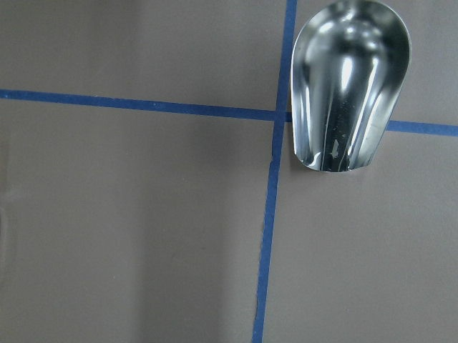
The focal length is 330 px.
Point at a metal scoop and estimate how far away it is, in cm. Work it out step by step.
Location: (352, 51)
Opposite edges: (291, 80), (399, 91)
Apparent size = √((399 - 291)² + (91 - 80)²) = 109 px
Actual size ≈ 9.4 cm
Depth = focal length × actual size / apparent size = 330 × 9.4 / 109 = 28.5 cm
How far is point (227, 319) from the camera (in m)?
0.334
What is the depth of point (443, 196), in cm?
31.3
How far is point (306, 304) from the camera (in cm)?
32.6
